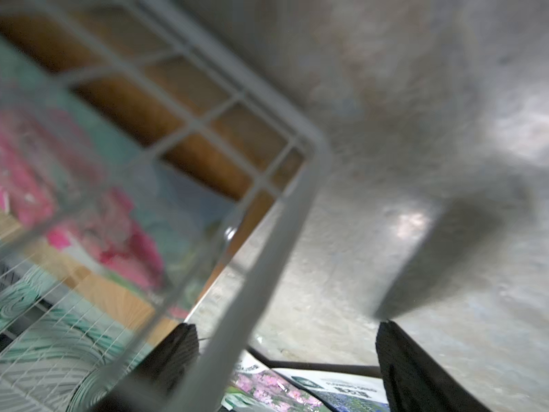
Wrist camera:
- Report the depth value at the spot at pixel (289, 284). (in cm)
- 11.1 cm
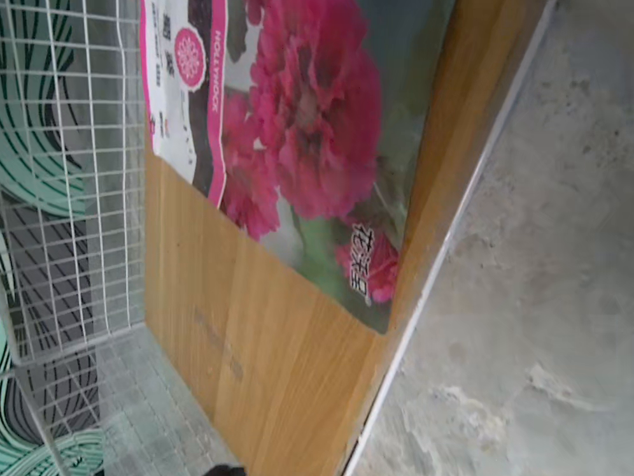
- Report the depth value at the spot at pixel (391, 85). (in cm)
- 12.0 cm
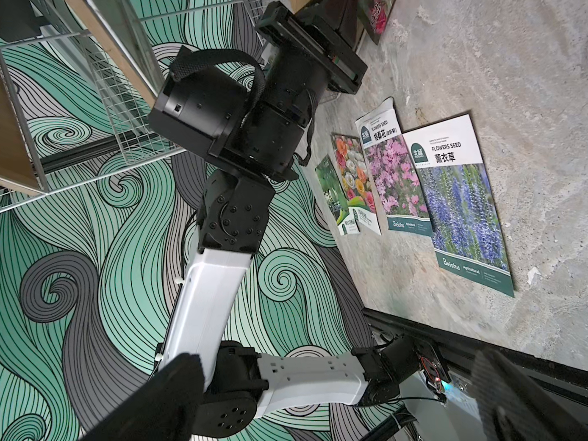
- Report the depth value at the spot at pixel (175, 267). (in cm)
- 83.0 cm
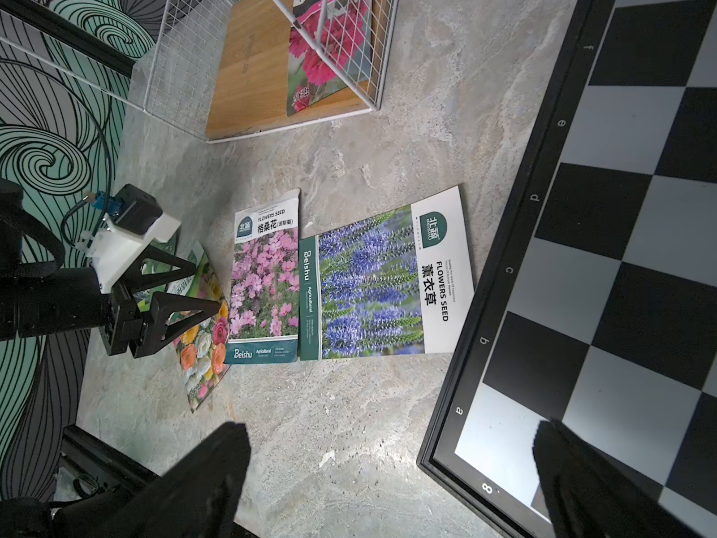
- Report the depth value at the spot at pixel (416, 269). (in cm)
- 23.5 cm
